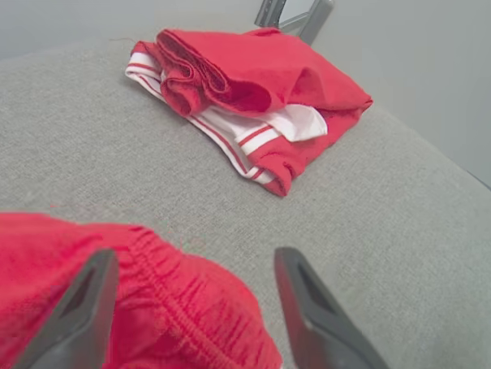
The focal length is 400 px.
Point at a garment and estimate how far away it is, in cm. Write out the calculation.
Pixel: (251, 74)
Edges: (187, 31), (323, 151)
Size in pixels = sqrt((323 - 187)^2 + (151 - 31)^2) = 181 px
Actual size ≈ 14.8 cm
Distance from the camera = focal length * actual size / size in pixels = 400 * 14.8 / 181 = 32.7 cm
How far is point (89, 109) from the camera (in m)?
0.300
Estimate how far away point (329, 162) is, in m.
0.354
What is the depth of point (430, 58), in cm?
89.6
